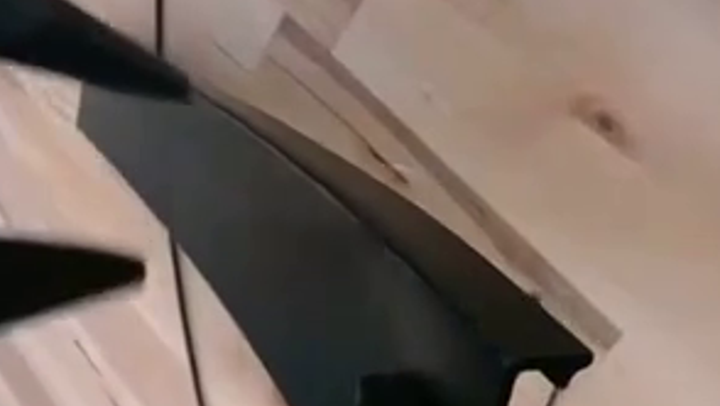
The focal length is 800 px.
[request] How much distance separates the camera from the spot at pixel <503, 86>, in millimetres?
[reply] 296
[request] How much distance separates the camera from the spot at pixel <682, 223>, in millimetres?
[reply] 262
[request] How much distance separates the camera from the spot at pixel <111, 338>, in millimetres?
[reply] 430
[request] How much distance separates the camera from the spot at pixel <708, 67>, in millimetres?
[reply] 256
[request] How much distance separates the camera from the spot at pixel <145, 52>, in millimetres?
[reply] 182
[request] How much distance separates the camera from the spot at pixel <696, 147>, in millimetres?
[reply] 259
